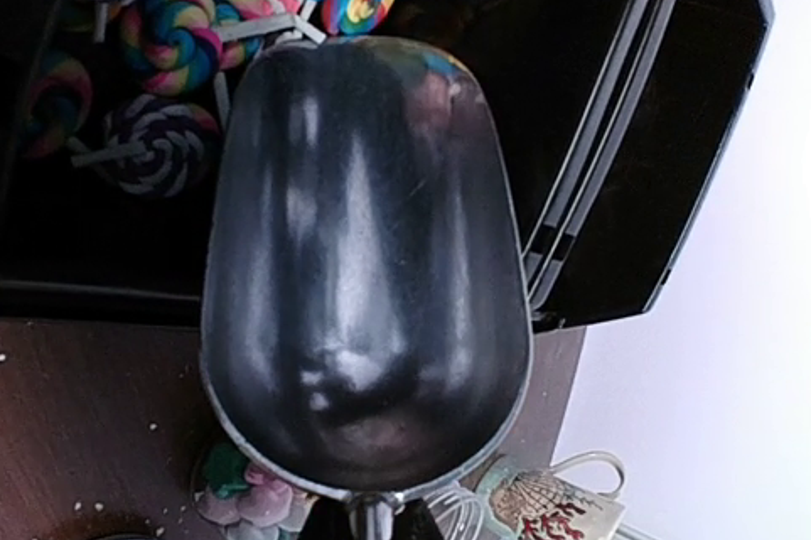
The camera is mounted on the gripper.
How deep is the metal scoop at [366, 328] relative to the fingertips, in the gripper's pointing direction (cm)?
Roughly 1.6cm.
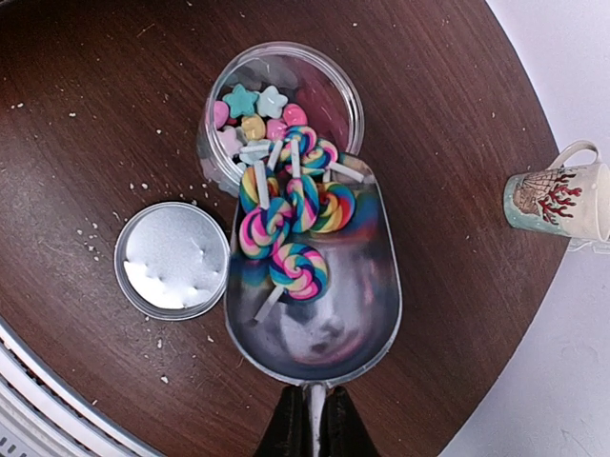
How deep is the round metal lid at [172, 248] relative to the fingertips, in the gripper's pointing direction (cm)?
Roughly 13.5cm.
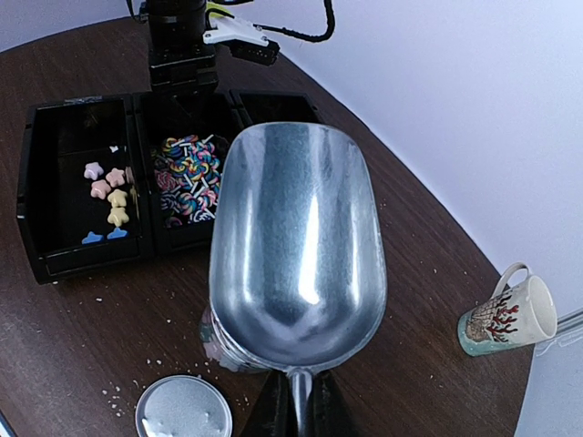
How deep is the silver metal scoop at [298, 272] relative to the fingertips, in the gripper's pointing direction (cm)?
Roughly 2.8cm.
